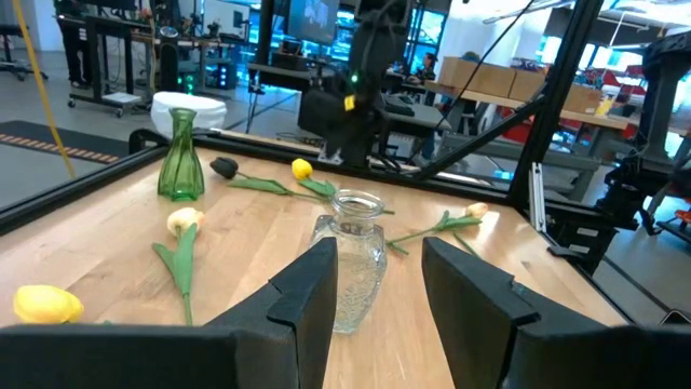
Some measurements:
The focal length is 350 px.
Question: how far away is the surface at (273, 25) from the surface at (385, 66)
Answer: 0.982m

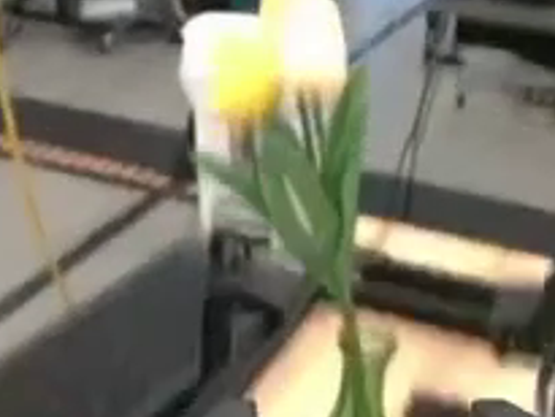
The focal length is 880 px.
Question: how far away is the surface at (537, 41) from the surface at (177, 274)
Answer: 0.631m

